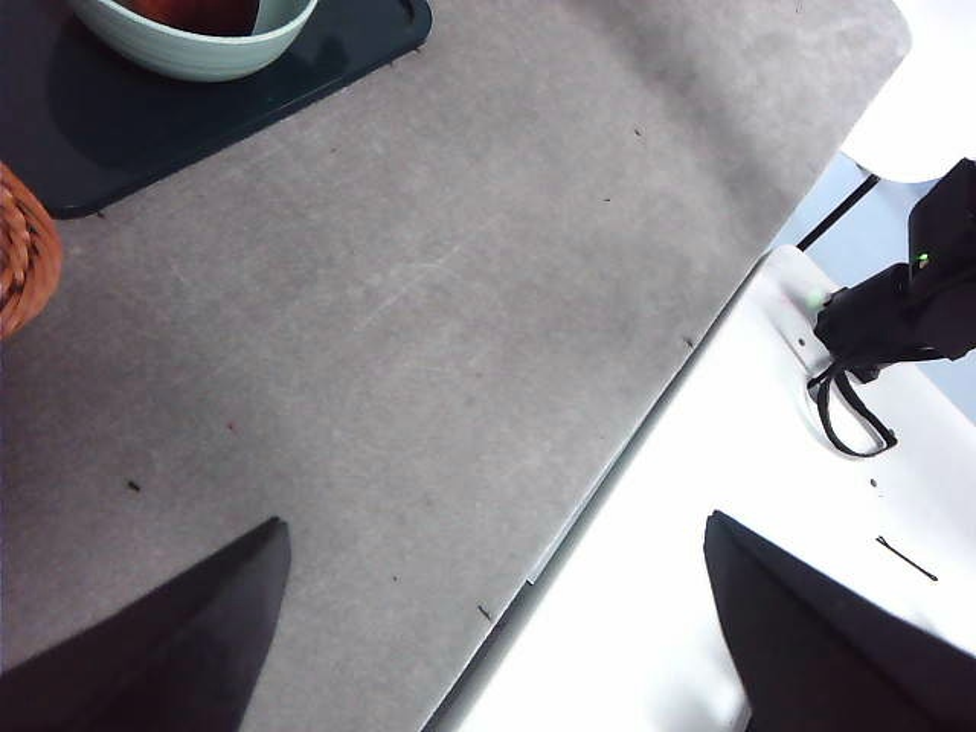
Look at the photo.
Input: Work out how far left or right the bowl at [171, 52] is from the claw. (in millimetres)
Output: Left by 142 mm
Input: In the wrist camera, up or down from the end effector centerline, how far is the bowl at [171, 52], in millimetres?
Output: Up by 93 mm
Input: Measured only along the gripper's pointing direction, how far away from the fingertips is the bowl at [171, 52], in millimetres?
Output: 224 mm
